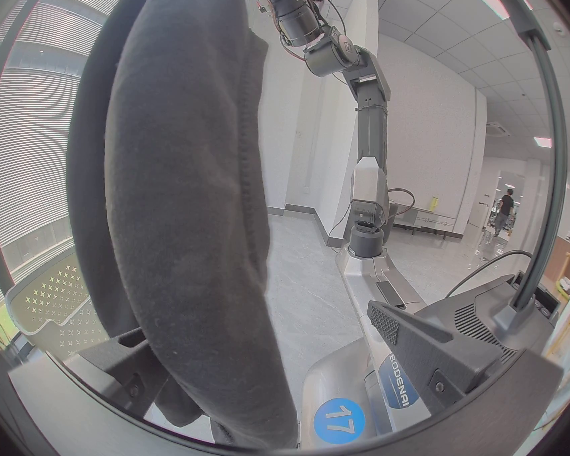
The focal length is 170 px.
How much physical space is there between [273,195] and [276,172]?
281mm

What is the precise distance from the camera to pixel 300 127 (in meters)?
1.96

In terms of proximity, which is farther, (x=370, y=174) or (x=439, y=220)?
(x=439, y=220)

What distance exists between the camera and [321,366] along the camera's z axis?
0.36m

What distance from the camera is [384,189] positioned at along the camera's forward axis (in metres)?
0.34

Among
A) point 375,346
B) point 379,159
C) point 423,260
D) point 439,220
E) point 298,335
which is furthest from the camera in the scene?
point 439,220

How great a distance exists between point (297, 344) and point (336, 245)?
1.04m

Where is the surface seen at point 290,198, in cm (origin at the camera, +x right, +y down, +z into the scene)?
(7.9, -39.7, 231.3)

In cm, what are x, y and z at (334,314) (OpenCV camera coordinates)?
(24.6, 43.5, 81.0)

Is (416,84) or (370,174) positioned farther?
(416,84)

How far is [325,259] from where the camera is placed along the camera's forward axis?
1324mm

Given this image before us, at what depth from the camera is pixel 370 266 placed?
391 mm

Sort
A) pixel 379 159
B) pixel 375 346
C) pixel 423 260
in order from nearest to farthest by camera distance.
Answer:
pixel 375 346, pixel 379 159, pixel 423 260

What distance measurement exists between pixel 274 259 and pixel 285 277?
0.21 metres

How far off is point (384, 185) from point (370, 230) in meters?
0.11

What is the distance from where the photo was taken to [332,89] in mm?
1761

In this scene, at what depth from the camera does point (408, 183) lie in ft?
7.35

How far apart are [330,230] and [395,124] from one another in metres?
1.93

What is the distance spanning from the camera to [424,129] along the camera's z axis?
193.1 centimetres

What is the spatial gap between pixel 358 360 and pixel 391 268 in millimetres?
246

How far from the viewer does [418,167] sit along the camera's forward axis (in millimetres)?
2143

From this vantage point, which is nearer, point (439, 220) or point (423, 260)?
point (423, 260)

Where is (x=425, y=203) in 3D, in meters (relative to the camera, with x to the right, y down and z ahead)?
(2.257, -0.356, 2.329)
